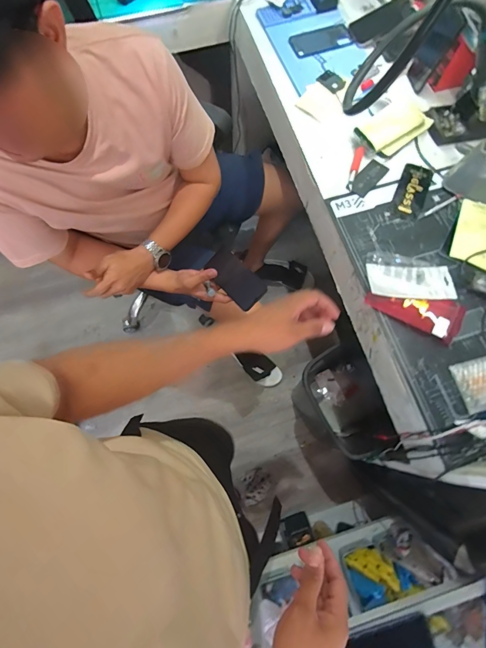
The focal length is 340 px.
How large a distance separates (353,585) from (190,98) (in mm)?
1188

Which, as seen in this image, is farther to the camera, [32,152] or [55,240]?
[55,240]

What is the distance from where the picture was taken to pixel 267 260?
154.3 centimetres

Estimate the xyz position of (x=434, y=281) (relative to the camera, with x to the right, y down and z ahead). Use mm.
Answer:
(389, -86, 691)

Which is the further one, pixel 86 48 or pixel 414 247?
pixel 414 247

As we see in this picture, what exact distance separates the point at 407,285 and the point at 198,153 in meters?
0.498

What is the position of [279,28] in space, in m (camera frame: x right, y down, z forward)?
(0.100, -0.805, 0.928)

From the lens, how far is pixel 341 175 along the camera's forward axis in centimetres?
77.4

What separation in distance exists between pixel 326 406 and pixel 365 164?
0.896 meters

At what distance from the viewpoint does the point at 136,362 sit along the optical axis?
426 millimetres

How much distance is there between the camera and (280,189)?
3.527 ft

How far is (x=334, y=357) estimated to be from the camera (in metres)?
1.354

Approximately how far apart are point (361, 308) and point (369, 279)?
70 millimetres

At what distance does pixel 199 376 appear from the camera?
4.644ft

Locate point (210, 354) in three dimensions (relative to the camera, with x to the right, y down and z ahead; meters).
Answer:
(-0.044, 0.042, 0.468)

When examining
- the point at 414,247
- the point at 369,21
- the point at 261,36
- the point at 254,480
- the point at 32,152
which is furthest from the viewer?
the point at 254,480

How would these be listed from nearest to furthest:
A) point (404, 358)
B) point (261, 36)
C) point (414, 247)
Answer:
point (404, 358) < point (414, 247) < point (261, 36)

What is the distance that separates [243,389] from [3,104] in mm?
1188

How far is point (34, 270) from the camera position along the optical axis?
5.422 ft

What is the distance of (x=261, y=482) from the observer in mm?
1275

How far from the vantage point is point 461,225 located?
72.8 cm

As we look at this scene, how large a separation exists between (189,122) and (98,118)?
15.9cm

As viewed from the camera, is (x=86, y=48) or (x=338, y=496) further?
(x=338, y=496)
